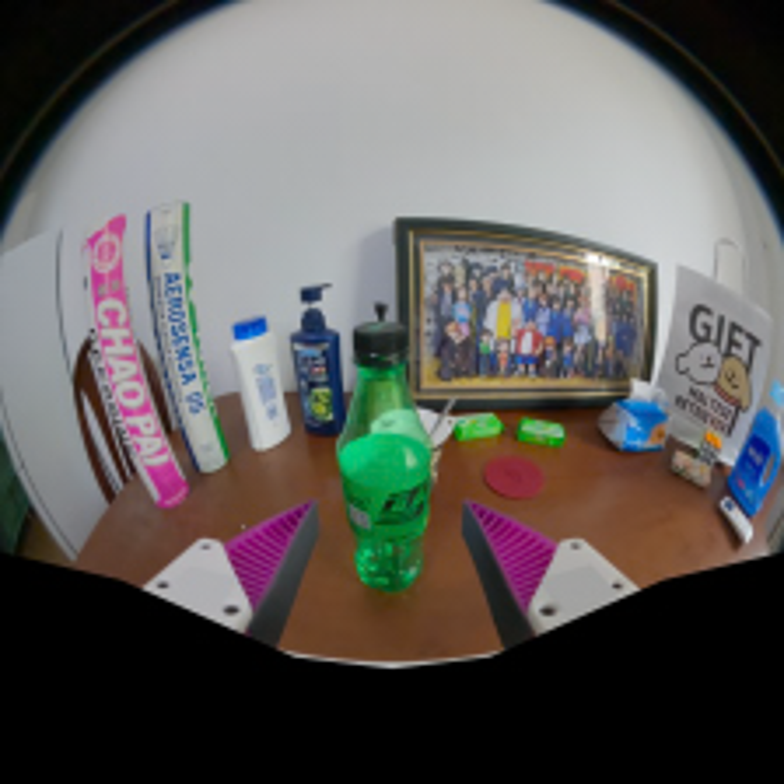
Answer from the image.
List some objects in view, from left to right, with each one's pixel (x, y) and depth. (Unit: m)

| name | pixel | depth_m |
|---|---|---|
| white bottle with blue cap | [253, 348] | 0.407 |
| blue bottle | [316, 348] | 0.439 |
| green plastic bottle | [383, 453] | 0.180 |
| small green packet | [484, 425] | 0.492 |
| framed group photo | [498, 316] | 0.528 |
| red round coaster | [509, 474] | 0.409 |
| small green packet | [537, 432] | 0.464 |
| blue tissue pack | [631, 425] | 0.407 |

